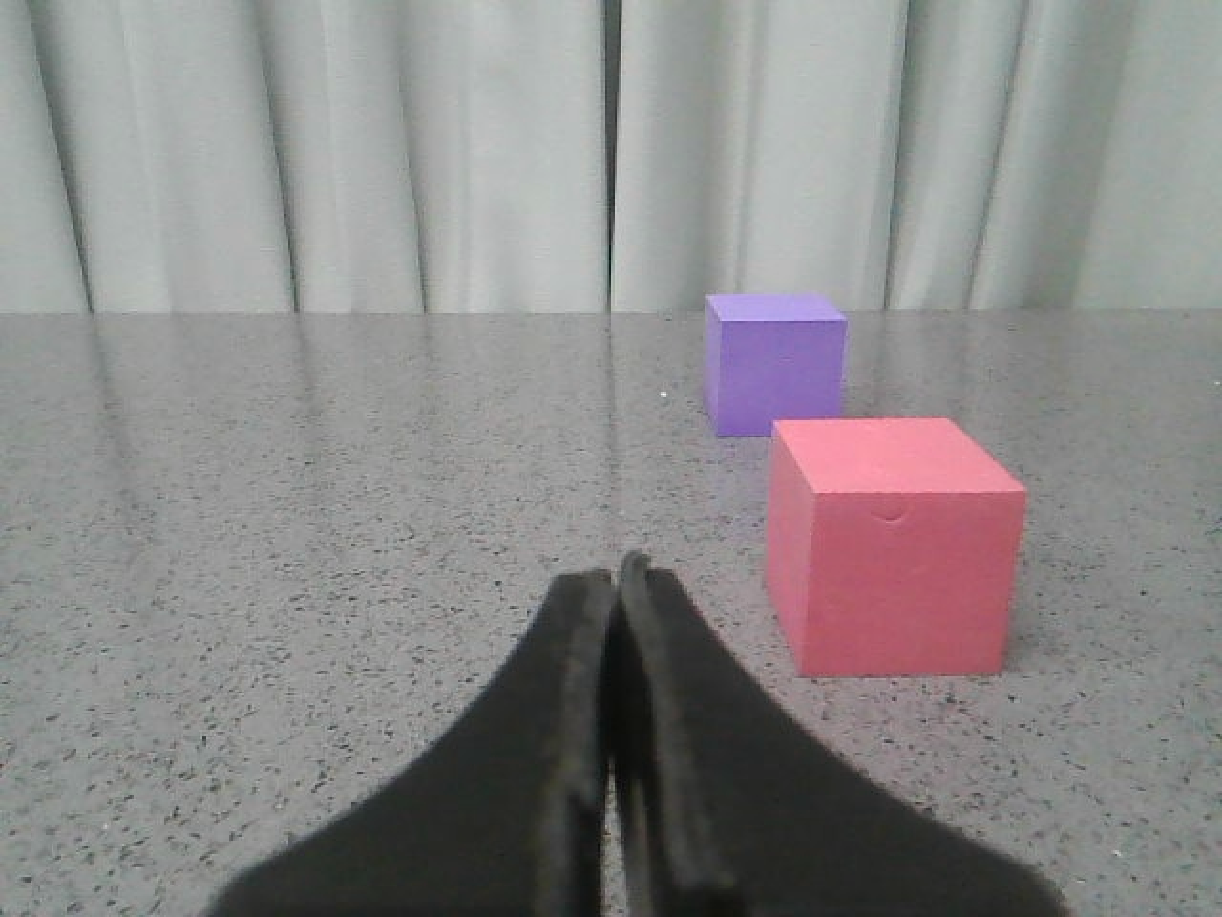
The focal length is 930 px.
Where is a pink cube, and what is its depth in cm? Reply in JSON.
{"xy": [892, 514], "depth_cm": 26.3}
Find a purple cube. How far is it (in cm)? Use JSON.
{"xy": [774, 348], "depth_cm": 45.3}
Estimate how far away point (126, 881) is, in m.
0.209
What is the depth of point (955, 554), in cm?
26.7
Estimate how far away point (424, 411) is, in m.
0.510
